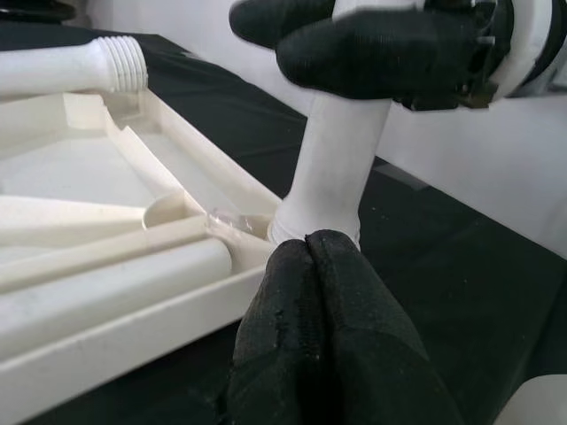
[request] Nearer to camera: the point at [394, 308], or the point at [121, 281]?
[reply] The point at [394, 308]
[request] Is it the point at [136, 67] or the point at [112, 238] that's closer to the camera?
[reply] The point at [112, 238]
[request] Is the point at [38, 101] nearer to the camera than the point at [229, 317], or the other way round?
[reply] The point at [229, 317]
[request] please estimate depth for the point at [543, 158]
Measure in centimeters.
[reply] Around 34.4 centimeters
[request] How far does the point at [543, 158] sit from the point at [38, 101] (centimeters)?
[reply] Around 46.8 centimeters
[request] Between the point at [112, 238] and the point at [136, 67], how far is it (centimeters)?
[reply] Around 21.7 centimeters
